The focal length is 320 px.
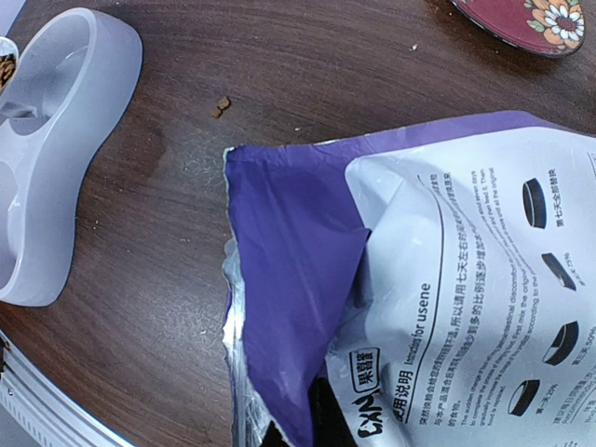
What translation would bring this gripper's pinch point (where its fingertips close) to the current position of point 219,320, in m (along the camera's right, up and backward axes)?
(-0.061, -0.017, -0.122)

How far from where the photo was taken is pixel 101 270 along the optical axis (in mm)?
230

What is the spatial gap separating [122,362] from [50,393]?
0.142 meters

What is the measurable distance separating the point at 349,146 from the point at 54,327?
0.320 m

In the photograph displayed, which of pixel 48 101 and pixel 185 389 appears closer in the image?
pixel 185 389

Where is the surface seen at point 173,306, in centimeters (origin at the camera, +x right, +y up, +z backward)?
(-9.7, -6.5, -21.9)

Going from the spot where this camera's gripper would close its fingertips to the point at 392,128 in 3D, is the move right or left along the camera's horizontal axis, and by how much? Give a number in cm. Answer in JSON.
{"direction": "right", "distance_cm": 6.0}

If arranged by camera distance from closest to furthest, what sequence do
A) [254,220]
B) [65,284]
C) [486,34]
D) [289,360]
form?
[289,360] < [254,220] < [486,34] < [65,284]

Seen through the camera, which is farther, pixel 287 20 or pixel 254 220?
pixel 287 20

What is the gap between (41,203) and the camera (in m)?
0.200

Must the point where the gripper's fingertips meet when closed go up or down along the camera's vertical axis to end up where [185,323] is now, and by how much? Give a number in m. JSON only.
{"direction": "down", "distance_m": 0.022}

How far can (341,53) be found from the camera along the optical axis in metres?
0.213

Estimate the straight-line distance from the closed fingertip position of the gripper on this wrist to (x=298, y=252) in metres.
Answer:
0.048

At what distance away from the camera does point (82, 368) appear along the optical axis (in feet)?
0.753

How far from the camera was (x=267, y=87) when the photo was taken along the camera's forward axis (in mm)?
219

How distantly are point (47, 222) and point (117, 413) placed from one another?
0.185m

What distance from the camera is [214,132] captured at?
222 mm

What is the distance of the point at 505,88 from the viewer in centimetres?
19.6

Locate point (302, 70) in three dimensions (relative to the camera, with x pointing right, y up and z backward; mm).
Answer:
(0, 112, -216)

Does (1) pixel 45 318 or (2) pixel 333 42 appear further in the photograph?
(1) pixel 45 318

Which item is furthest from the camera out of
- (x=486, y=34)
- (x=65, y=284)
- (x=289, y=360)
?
(x=65, y=284)

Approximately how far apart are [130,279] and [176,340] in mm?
61

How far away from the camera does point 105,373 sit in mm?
226

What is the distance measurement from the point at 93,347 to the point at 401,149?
29.2cm

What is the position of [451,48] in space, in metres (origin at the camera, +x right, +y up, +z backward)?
(0.116, 0.135, -0.203)

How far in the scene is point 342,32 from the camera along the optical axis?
214 millimetres

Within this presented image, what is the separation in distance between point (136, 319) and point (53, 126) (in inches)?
6.72
